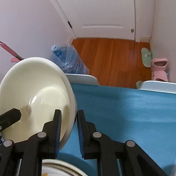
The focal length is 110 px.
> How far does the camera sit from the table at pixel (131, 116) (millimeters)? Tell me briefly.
The range from the camera to the table at pixel (131, 116) is 222 mm.
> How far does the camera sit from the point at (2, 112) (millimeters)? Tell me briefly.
The range from the camera to the point at (2, 112) is 117 mm.
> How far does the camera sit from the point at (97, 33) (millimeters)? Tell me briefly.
The range from the camera to the point at (97, 33) is 1280 mm.
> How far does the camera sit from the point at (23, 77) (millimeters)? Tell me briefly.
The range from the camera to the point at (23, 77) is 134 mm.
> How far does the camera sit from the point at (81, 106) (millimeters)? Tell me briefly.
The range from the camera to the point at (81, 106) is 256 mm.
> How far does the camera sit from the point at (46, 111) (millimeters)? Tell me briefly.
The range from the camera to the point at (46, 111) is 145 mm.
